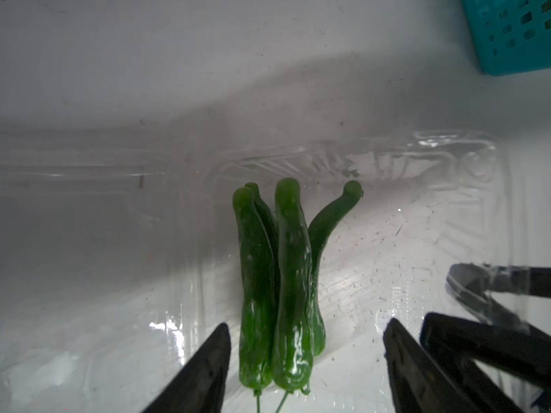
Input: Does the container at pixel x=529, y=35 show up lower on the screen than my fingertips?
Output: No.
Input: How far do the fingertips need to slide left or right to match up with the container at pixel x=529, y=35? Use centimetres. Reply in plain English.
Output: The TCP must translate sideways to align with the container at pixel x=529, y=35, by 17 centimetres right.
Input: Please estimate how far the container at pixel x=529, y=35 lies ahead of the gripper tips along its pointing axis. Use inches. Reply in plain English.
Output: The forward distance from the fingertips along the gripper's axis to the container at pixel x=529, y=35 is 6 inches.
